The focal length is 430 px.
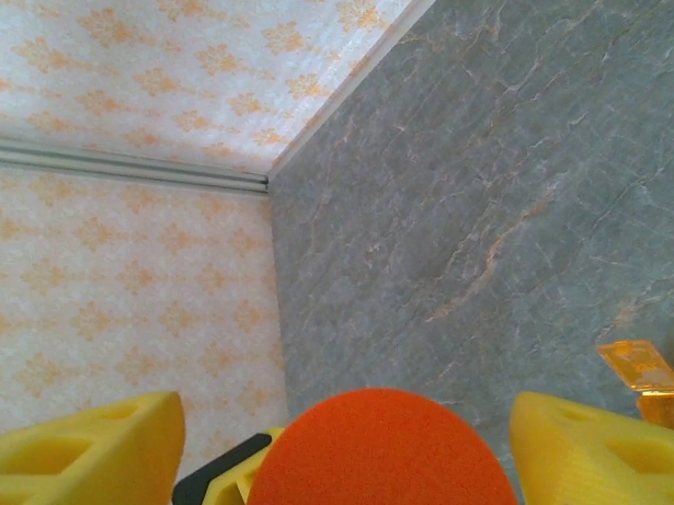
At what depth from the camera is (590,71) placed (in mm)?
298

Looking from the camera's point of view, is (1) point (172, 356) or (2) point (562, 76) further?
(1) point (172, 356)

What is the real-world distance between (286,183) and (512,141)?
450mm

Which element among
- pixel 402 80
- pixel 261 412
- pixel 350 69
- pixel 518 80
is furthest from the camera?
pixel 261 412

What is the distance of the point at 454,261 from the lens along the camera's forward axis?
1.319ft

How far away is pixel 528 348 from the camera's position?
0.332 m

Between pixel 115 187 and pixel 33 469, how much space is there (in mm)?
759

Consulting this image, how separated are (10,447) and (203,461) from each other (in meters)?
0.705

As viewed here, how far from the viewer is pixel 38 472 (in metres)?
0.070

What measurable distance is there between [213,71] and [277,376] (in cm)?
51.7

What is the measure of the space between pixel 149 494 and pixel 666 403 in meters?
0.285

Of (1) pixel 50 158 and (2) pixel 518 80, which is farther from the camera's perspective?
(1) pixel 50 158

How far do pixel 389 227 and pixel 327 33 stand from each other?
0.827 feet

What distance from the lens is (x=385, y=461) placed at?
8.5cm

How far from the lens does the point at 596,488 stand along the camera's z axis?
60 millimetres

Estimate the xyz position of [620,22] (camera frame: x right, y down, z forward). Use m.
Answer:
(0.192, -0.155, 0.282)

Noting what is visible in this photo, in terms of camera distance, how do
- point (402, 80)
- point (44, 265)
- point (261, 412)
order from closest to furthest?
1. point (402, 80)
2. point (44, 265)
3. point (261, 412)

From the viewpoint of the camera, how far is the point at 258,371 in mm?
769

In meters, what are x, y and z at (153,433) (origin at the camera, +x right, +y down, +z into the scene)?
(-0.033, 0.033, 0.077)

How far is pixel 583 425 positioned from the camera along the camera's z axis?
7.3 centimetres

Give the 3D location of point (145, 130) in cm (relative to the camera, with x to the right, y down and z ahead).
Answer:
(-30.1, -19.1, 67.5)

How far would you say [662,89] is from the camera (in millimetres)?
259

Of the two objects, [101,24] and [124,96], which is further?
[124,96]
